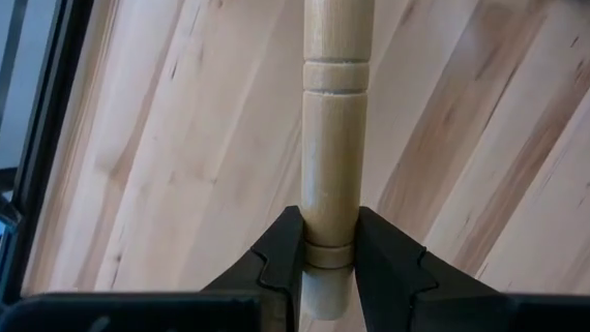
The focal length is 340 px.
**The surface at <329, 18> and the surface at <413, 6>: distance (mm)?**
About 203 mm apart.

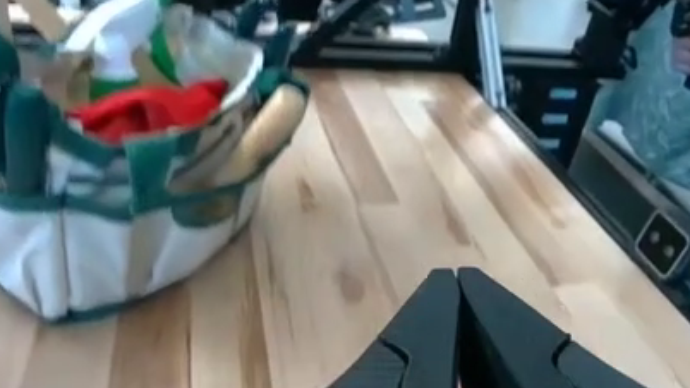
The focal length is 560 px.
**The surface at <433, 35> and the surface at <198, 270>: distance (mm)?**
About 585 mm apart.

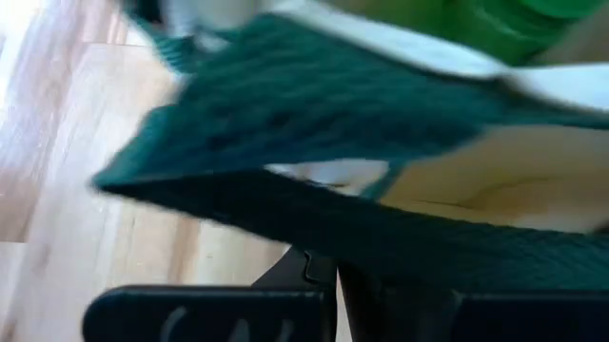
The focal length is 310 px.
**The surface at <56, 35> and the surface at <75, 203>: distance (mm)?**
About 106 mm apart.

